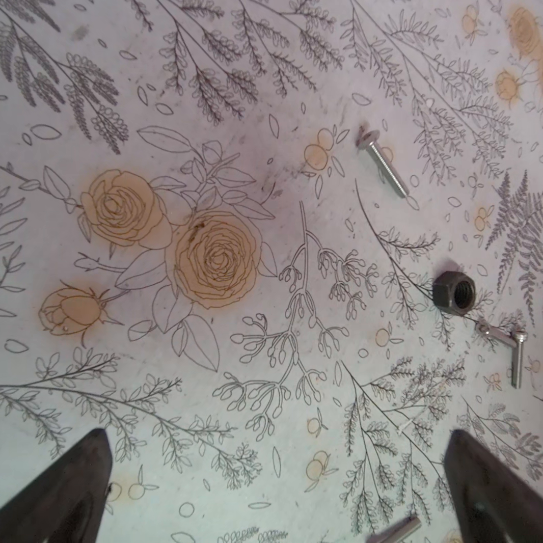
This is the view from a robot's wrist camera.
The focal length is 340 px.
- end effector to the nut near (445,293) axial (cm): 9.3
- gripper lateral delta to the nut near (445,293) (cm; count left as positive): -8.8
